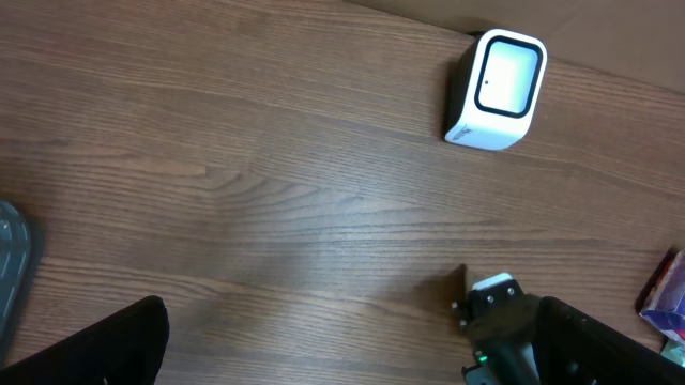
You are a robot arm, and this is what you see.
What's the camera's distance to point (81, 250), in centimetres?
36.1 centimetres
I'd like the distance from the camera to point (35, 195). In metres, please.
0.360 metres
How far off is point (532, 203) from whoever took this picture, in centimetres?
47.1 centimetres
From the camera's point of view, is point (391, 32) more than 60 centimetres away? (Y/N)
N
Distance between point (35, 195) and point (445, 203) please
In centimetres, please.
46.2 centimetres
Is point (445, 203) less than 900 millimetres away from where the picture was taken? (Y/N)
Y
